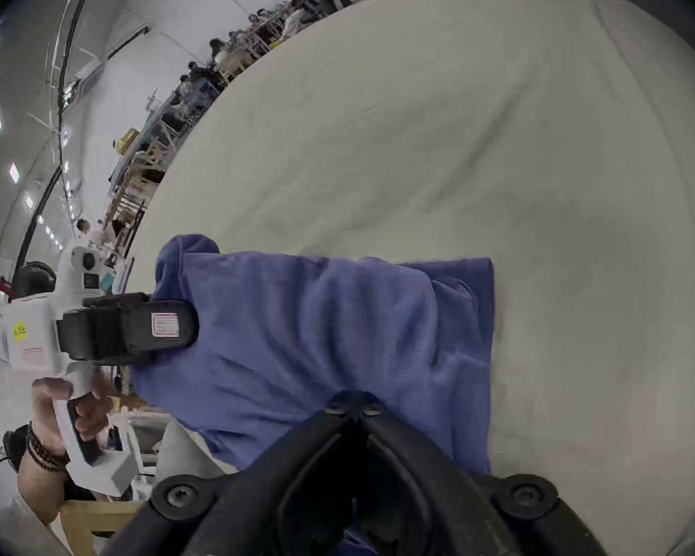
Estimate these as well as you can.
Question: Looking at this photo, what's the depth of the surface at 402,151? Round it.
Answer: 18 cm

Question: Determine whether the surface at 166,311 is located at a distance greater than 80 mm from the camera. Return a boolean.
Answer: true

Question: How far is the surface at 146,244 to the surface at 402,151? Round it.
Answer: 78 cm

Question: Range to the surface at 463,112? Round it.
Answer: 16 cm

